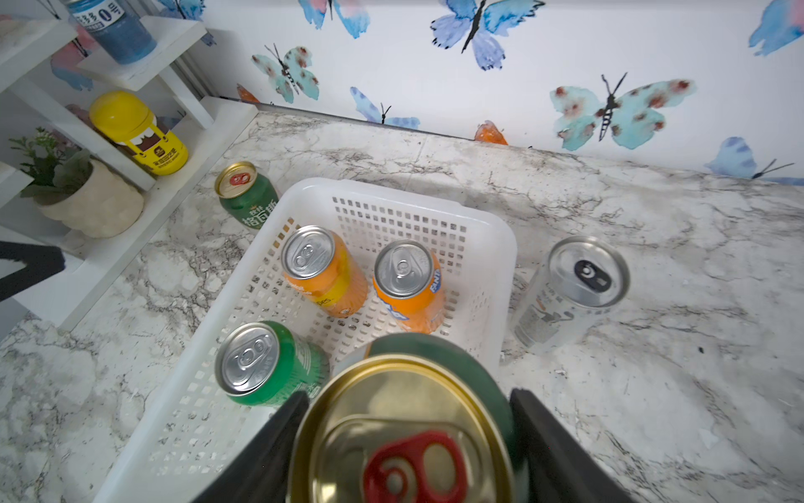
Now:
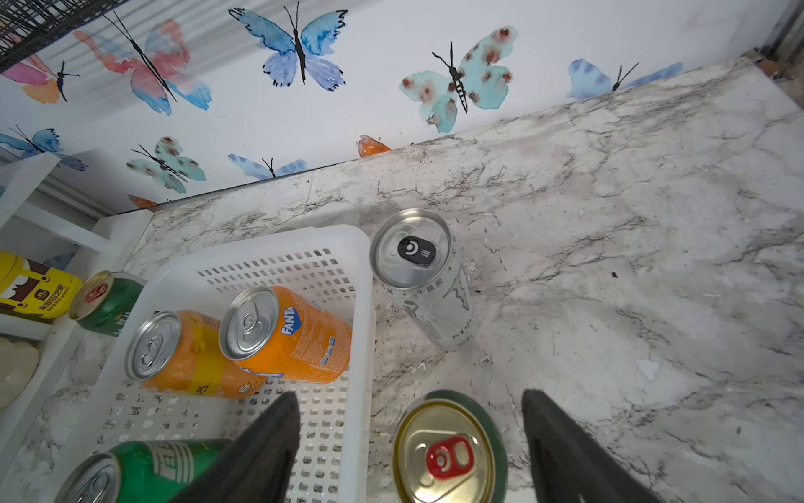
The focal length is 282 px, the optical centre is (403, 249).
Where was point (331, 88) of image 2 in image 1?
[484, 67]
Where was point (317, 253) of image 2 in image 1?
[452, 226]
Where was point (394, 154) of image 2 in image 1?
[512, 150]
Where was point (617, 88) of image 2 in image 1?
[758, 177]
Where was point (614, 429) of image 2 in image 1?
[662, 472]
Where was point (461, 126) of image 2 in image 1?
[587, 151]
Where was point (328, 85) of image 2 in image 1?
[483, 63]
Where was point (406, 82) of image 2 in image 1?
[560, 91]
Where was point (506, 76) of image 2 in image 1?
[659, 124]
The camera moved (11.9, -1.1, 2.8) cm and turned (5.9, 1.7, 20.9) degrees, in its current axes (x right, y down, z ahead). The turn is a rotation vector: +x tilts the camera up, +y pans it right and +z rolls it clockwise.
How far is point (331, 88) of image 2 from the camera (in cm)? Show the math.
Match in image 1: (484, 67)
Lens distortion: small, but non-square pixels can throw off triangulation
Depth ≈ 39.2 cm
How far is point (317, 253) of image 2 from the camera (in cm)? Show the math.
Match in image 1: (452, 226)
Lens distortion: small
Without the rotation = (452, 226) rotated by (-5.9, -1.7, -20.9) degrees = (437, 240)
Shift in x = 437 - 317 = 120 px
Pixels from centre = 437 - 403 = 34 px
Depth = (focal length · move right - pixels from centre · move ahead) / shift = (282 · 11.9 - 34 · 2.8) / 120 = (3355.8 - 95.2) / 120 = 3260.6 / 120 = 27.2 cm
